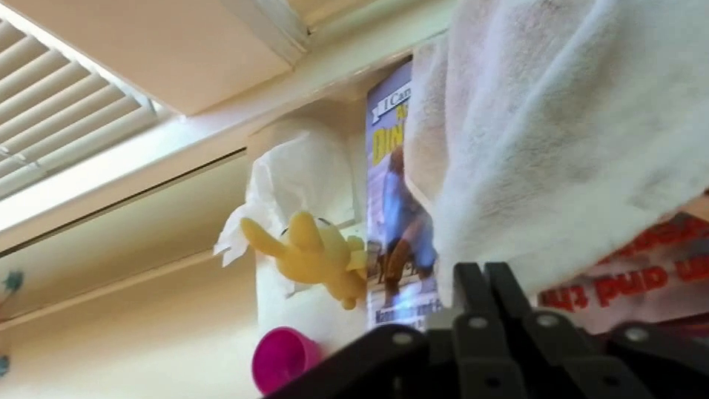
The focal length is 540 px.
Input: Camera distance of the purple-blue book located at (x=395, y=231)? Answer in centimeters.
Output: 40.3 centimeters.
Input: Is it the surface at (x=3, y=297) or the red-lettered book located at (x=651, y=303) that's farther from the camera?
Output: The surface at (x=3, y=297).
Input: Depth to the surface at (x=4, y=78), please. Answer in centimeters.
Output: 52.0 centimeters.
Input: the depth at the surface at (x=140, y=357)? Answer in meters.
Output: 0.880 meters.
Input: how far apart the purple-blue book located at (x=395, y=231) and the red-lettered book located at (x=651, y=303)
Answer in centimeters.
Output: 17.7 centimeters.
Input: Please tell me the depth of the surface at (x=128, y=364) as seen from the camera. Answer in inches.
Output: 35.0 inches.
